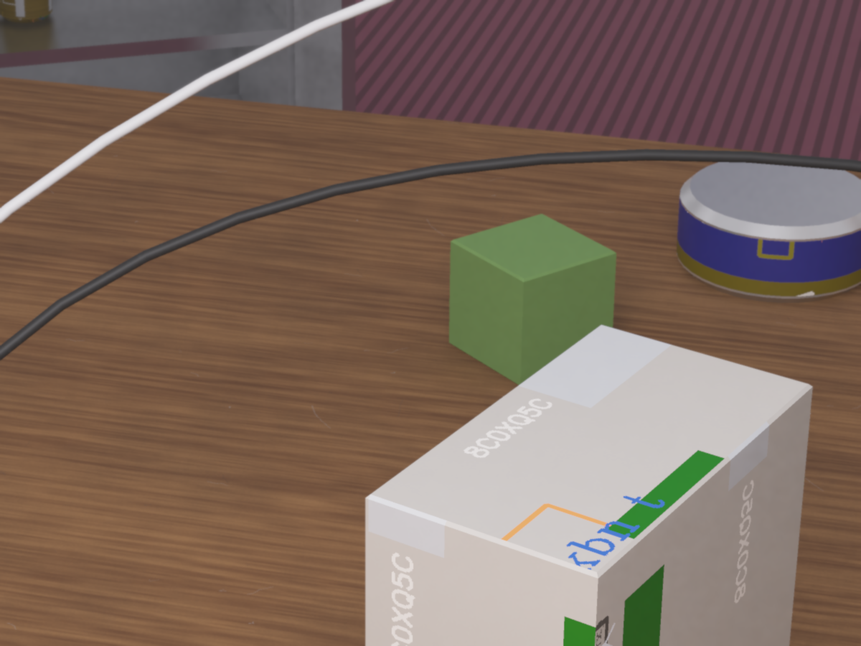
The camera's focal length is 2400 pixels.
ok so the block at [527, 293] and the point at [784, 641], which one is further away from the camera in this shot
the block at [527, 293]
Between the point at [525, 312] and the point at [755, 635], what's closest to the camera?
the point at [755, 635]
Distance from camera to the can at [771, 231]: does it exceed 2000 mm?
no
Looking at this photo, what's the depth of the point at [41, 41]?
2712 mm
Depth of the point at [565, 260] from the viewer?
931 mm
